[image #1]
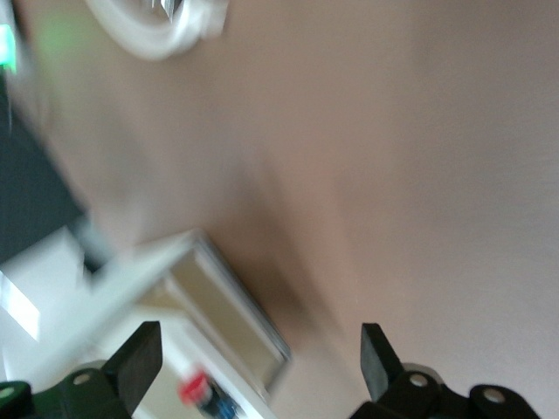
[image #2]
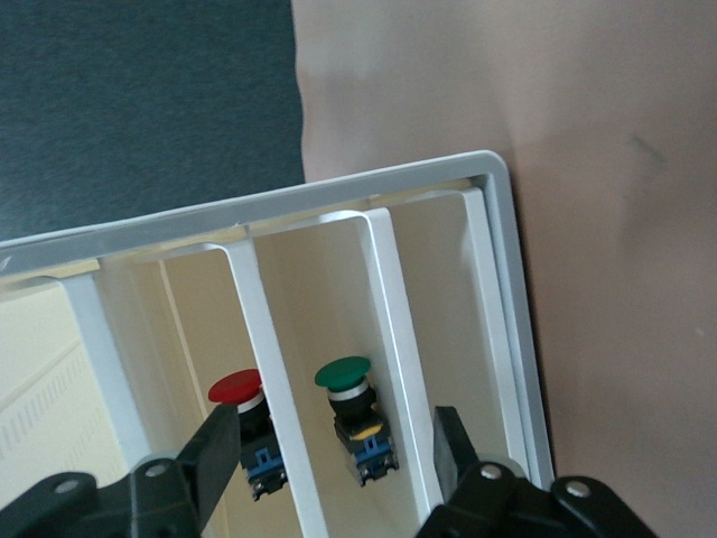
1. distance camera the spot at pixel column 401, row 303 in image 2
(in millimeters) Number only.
222
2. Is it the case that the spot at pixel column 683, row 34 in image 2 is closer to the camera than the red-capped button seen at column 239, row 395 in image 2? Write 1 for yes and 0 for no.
1
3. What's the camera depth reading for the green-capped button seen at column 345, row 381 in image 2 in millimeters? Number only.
282
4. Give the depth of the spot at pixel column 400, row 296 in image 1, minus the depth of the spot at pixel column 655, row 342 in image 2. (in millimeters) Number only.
172
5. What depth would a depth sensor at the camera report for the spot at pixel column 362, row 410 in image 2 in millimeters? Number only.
286
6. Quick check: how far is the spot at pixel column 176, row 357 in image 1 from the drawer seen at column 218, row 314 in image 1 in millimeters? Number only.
116
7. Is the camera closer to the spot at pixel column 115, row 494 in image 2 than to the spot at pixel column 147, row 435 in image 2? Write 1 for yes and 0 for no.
1
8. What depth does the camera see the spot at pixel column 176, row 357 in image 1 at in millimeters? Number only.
436
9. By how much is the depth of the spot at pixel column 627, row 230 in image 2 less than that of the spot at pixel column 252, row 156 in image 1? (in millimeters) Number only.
171
